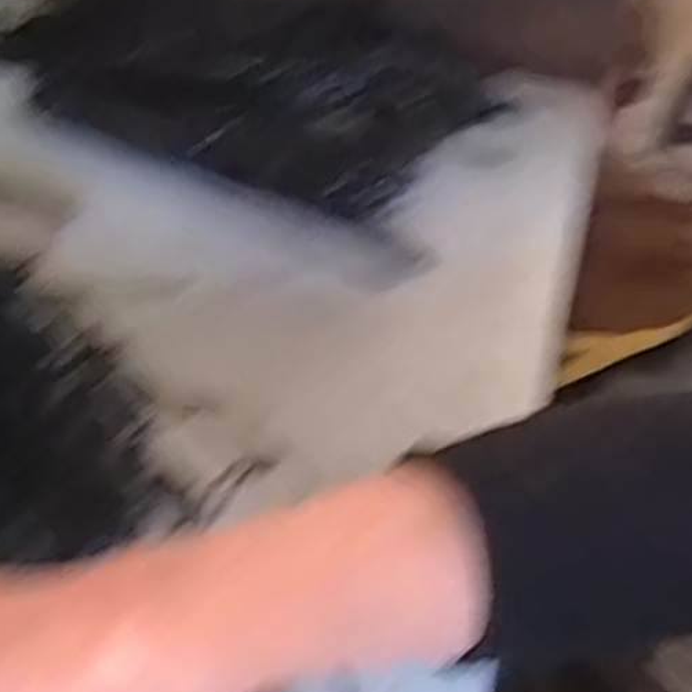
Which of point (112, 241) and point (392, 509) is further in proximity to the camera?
point (112, 241)

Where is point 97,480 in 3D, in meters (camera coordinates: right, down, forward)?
(-0.089, 0.048, 0.325)

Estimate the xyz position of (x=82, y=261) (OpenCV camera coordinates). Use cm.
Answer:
(-11.4, -3.7, 39.5)

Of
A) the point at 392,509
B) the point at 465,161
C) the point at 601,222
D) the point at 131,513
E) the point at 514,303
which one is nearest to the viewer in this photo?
the point at 392,509

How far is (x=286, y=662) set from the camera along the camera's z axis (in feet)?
0.747

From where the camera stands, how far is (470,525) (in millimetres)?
249

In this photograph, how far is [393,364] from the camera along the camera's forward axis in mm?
362

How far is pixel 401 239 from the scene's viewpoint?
40.9 cm

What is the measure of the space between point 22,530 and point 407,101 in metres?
0.269

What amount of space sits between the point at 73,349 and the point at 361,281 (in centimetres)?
12.3

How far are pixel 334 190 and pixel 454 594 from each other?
0.227 meters

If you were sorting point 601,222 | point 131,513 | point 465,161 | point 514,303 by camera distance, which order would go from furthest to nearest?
point 601,222 > point 465,161 > point 514,303 > point 131,513

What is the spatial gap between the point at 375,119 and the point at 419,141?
0.023 meters

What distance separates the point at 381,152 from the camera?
43.2 cm

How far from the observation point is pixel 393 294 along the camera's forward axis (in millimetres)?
389

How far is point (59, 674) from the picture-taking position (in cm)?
20.2

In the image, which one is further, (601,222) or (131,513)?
(601,222)

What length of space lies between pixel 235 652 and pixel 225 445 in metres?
0.126

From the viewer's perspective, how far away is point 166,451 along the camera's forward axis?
0.343 m

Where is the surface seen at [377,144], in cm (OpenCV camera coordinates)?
(1.4, -9.4, 43.2)

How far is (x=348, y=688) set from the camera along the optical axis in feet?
0.929

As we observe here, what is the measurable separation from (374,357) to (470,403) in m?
0.043

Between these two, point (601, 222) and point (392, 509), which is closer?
point (392, 509)
